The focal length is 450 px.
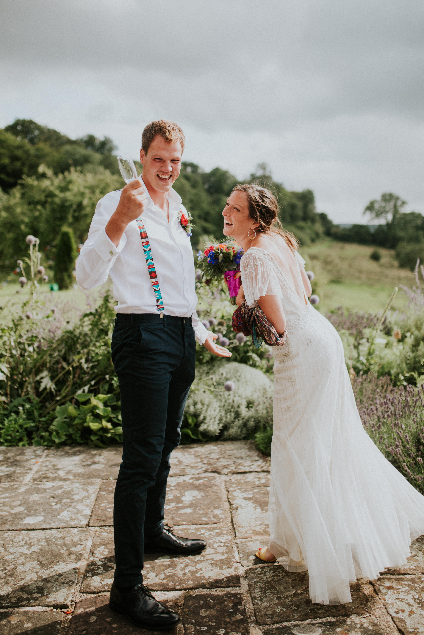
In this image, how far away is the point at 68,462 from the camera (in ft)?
11.1

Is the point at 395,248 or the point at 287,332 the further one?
the point at 395,248

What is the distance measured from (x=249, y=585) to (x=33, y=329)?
10.3 feet

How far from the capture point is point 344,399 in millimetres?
2244

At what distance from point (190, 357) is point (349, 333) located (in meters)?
3.95

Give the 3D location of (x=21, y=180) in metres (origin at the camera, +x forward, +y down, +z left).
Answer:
(28.69, -8.71, 12.06)

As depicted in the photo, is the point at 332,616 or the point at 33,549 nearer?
the point at 332,616

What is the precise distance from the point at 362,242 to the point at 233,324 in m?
13.4

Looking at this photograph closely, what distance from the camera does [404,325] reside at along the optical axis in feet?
18.8

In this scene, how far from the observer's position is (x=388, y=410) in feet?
11.0

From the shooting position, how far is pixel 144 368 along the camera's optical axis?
1.87m

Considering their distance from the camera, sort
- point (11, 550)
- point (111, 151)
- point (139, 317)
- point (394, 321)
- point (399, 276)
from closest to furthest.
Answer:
point (139, 317)
point (11, 550)
point (394, 321)
point (399, 276)
point (111, 151)

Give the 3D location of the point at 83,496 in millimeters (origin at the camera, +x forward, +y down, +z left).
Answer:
(2914, 1152, 828)

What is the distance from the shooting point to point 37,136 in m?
40.7

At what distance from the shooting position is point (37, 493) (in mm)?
2949

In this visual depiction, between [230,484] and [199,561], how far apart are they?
0.78 m

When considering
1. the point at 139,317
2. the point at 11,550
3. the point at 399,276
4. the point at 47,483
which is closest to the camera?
the point at 139,317

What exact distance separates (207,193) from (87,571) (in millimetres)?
17755

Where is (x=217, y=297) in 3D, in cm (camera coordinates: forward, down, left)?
(465, -20, -6)

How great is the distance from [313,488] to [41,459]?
2.25 m

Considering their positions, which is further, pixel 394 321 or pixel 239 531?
pixel 394 321

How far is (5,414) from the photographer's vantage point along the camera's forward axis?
397 centimetres

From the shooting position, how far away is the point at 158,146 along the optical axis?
1.97m
